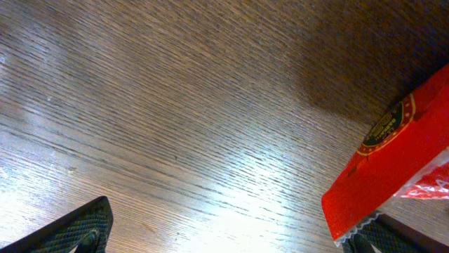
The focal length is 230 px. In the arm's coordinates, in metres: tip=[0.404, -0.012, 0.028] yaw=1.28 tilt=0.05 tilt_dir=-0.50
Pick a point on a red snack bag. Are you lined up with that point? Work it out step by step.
Red snack bag: pixel (398, 165)
Going straight down, the gripper lands at: (224, 156)
Gap right in the picture ~ 0.056 m
Gap up in the picture ~ 0.030 m (measured in the arm's xy plane; from this camera angle, the point appears below the landing spot)
Picture right, in the arm's axes = (cos(yaw), sin(yaw)) = (cos(1.28), sin(1.28)) = (0.287, 0.958)
Picture up, in the arm's axes = (-sin(yaw), cos(yaw)) = (-0.958, 0.287)
Move = gap right * picture right + gap up * picture up = 0.056 * (0.287, 0.958) + 0.030 * (-0.958, 0.287) = (-0.013, 0.062) m
New position = tip + move = (0.404, -0.012) + (-0.013, 0.062) = (0.391, 0.050) m
Distance to move = sqrt((-0.013)**2 + 0.062**2) = 0.063 m
Lined up (within 0.02 m)? 0.063 >= 0.02, so no
